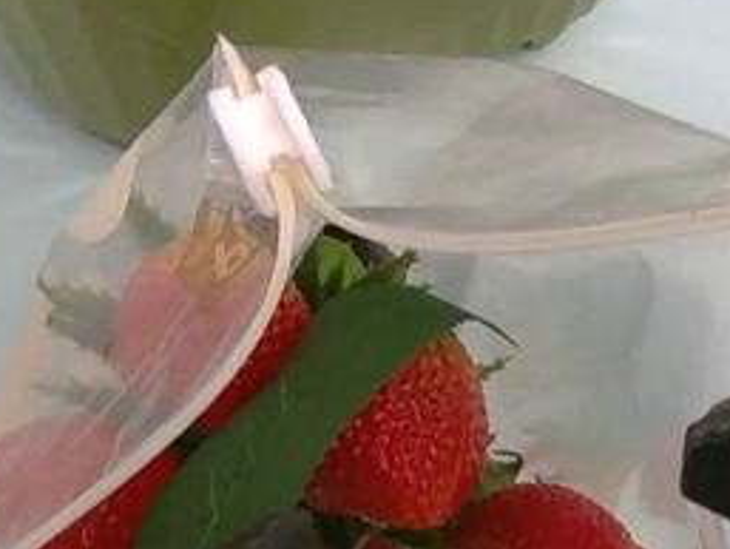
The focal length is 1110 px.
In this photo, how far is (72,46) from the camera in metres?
0.34

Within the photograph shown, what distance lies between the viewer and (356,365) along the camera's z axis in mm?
157

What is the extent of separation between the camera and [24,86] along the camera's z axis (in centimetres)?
43.4

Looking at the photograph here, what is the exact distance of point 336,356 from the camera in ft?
0.52

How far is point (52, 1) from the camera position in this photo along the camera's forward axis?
31.8 centimetres

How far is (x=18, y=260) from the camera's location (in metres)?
0.41

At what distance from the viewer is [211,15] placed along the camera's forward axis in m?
0.32

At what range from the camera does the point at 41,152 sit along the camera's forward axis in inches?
16.71

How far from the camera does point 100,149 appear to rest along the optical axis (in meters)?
0.43

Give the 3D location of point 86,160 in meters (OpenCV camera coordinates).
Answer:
(-0.097, -0.039, 0.424)
